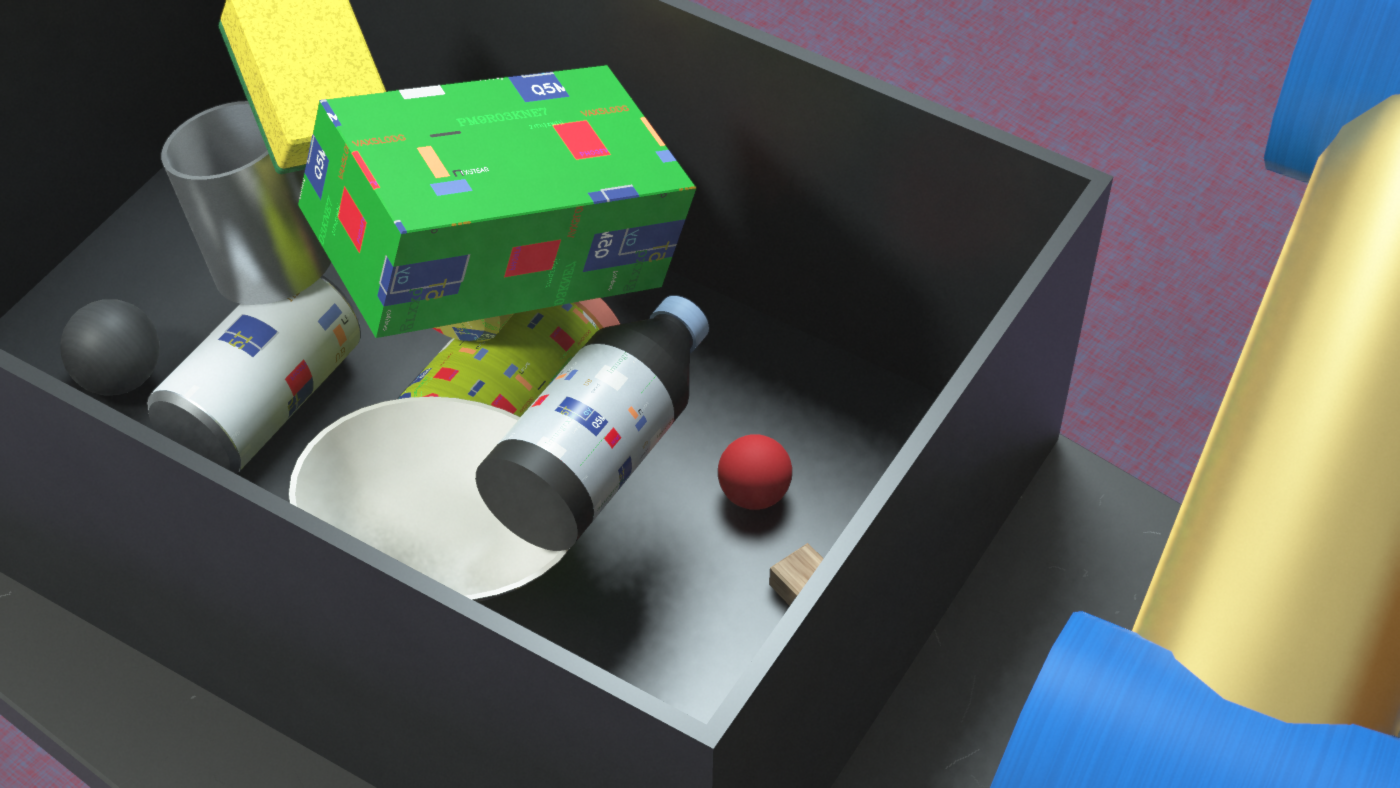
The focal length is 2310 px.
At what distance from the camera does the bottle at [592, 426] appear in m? about 1.17 m
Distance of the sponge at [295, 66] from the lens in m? about 1.27 m
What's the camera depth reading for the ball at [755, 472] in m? about 1.30 m
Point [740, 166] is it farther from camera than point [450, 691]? yes
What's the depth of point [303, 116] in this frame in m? about 1.26 m
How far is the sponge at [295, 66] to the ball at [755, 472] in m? about 0.34 m
